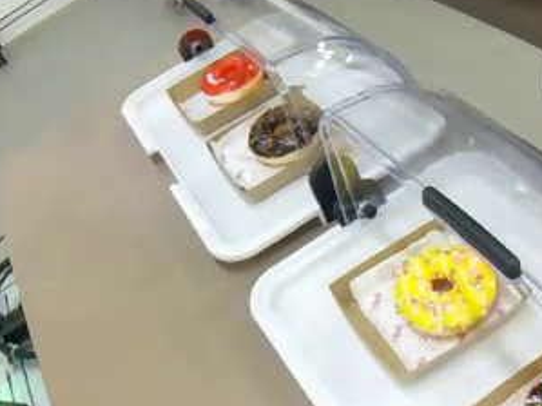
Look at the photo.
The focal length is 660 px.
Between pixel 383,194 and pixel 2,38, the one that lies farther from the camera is pixel 2,38.
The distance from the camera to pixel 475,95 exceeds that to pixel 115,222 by 1.28 meters.
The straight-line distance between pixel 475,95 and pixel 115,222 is 1.60 meters.
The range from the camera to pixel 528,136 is 1.91 meters.
